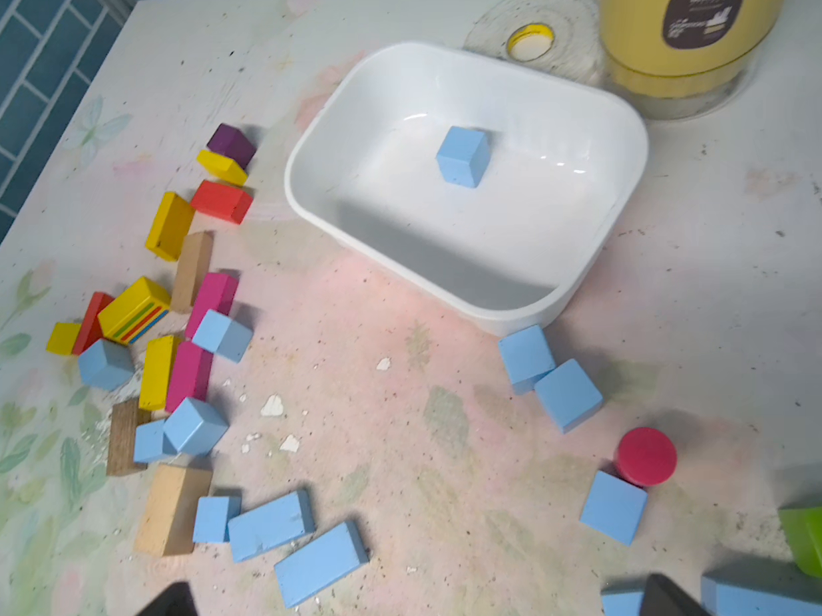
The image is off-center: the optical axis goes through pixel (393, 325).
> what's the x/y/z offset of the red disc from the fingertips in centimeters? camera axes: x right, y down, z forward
(13.3, 0.7, 15.6)
